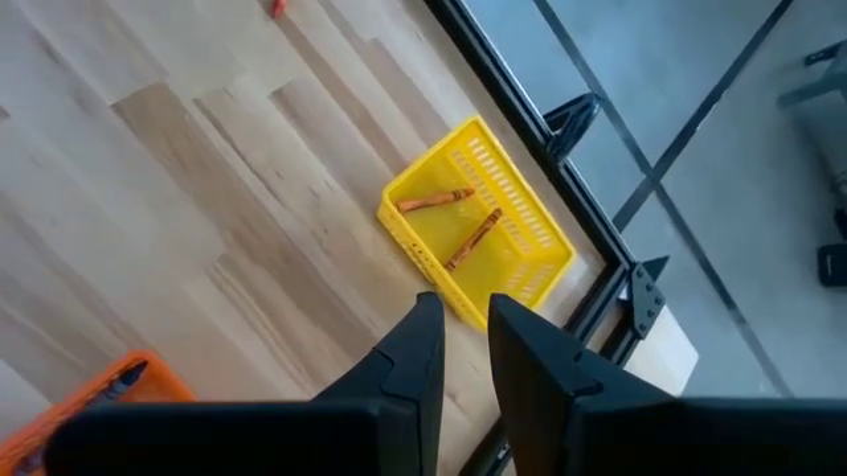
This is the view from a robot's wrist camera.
What about the yellow tray located at (516, 265), within 7.1 inches of the jaw tips?
no
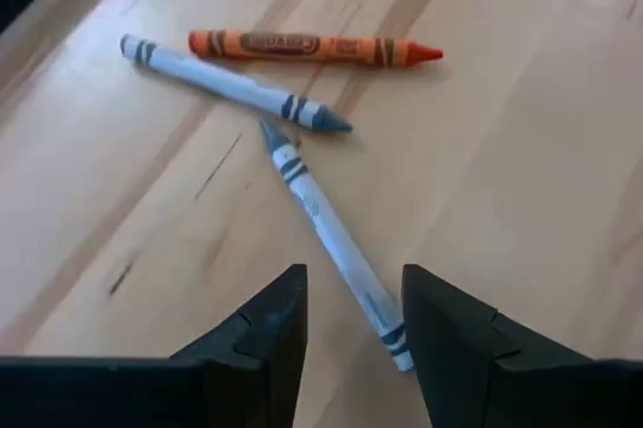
What about the red-orange crayon located at (217, 43), within 8.3 inches of the jaw tips?
yes
